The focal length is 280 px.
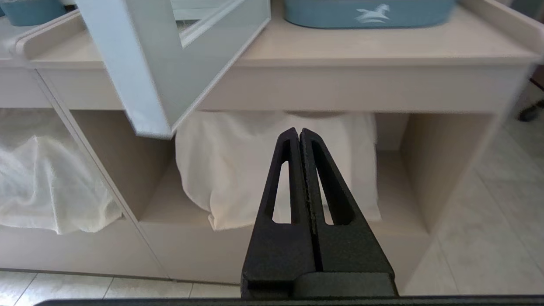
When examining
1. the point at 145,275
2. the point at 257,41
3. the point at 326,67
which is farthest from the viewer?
the point at 145,275

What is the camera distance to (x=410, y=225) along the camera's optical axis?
767mm

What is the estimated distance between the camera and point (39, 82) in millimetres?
533

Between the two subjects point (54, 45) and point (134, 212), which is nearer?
point (54, 45)

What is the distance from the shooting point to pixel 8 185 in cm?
88.5

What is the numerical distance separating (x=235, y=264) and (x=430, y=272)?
738 mm

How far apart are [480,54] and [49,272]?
1.54 metres

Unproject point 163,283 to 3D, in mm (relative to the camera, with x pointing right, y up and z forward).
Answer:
(-409, -492, 1075)

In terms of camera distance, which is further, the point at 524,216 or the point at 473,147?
the point at 524,216

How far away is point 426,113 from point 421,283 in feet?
2.19

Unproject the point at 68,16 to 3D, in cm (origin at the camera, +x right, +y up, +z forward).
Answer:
(-42.4, 28.4, 59.4)

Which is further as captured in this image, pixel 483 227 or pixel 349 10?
pixel 483 227

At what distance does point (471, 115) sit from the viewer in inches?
22.44

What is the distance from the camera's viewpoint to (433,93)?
47.2 centimetres

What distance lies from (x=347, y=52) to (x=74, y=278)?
1293mm

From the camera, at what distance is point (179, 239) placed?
867 mm

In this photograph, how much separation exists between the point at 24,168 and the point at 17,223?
18.0 cm

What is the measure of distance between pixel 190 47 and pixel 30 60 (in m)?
0.40

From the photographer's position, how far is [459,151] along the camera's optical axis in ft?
2.01

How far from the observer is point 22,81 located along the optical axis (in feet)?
1.75

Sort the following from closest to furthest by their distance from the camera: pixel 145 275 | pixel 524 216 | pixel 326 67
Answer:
1. pixel 326 67
2. pixel 145 275
3. pixel 524 216

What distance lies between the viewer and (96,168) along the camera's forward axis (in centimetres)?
69.1

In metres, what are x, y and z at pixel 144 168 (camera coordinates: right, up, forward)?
(-0.383, -0.045, 0.856)
